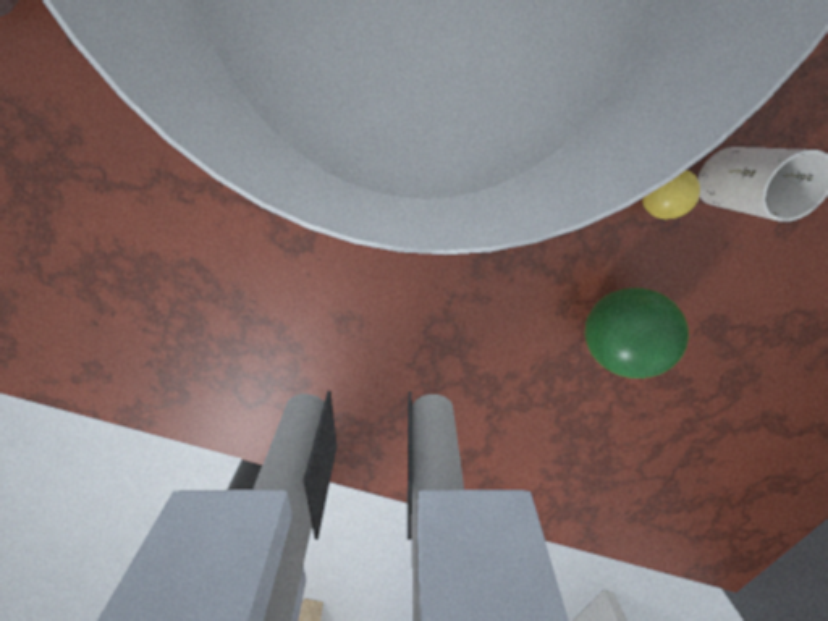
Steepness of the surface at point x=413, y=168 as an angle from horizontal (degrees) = 0
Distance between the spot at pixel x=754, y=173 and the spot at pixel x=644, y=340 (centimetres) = 9.9
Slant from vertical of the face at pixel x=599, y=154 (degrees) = 0
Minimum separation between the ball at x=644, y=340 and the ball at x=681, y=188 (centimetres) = 4.2
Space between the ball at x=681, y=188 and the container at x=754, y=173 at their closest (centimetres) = 1.1
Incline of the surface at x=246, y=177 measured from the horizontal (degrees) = 90
